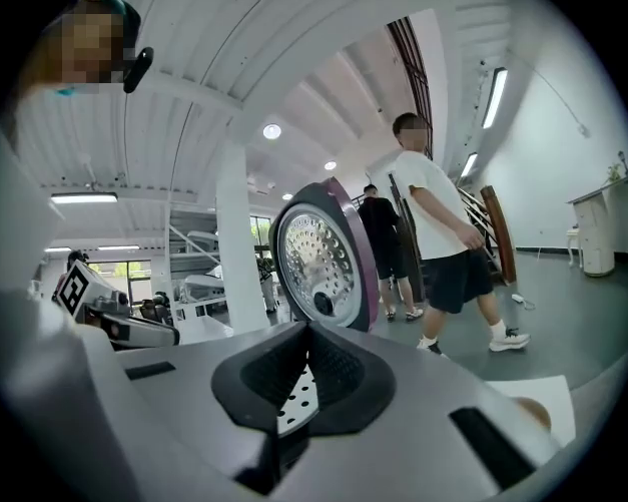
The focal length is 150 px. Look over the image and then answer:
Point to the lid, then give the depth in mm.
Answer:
[318, 260], 260 mm

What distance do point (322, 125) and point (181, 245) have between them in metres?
6.087

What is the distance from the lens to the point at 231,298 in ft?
3.686

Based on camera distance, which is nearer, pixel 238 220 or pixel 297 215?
pixel 297 215

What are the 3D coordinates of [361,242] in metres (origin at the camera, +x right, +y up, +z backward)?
(0.057, 0.010, -0.179)

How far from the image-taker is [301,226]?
270 mm

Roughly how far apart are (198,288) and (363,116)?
7322 millimetres

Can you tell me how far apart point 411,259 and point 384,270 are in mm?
669

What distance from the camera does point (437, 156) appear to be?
97.25 inches

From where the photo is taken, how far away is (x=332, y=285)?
250 mm

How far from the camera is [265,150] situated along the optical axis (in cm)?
524.1

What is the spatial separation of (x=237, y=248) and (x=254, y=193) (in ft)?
22.120

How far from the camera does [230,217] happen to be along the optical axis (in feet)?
3.998

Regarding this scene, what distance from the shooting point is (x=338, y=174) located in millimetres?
7121

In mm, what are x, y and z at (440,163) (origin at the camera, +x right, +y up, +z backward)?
(2854, 1942, -2531)

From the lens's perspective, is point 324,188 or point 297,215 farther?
point 297,215

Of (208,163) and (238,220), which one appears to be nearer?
(238,220)

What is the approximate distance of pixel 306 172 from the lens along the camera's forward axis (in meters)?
7.369
